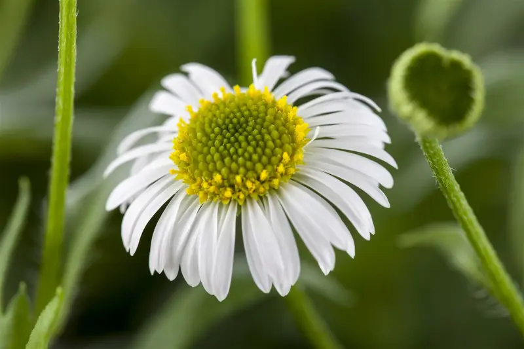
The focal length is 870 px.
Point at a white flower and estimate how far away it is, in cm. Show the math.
Position in the image: (252, 174)
Edges: (109, 209), (388, 139)
Size in the image = sqrt((388 - 109)^2 + (209 - 139)^2) = 288 px
Real size ≈ 1.9 cm
Depth = focal length * real size / size in the image = 870 * 1.9 / 288 = 5.7 cm
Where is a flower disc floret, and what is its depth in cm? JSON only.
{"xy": [238, 145], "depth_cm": 6.0}
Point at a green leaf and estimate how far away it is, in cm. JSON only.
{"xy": [448, 248], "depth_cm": 6.5}
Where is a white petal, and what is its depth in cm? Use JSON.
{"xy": [225, 253], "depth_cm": 5.5}
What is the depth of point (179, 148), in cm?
6.1
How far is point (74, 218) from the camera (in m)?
0.072
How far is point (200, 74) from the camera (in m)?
0.067
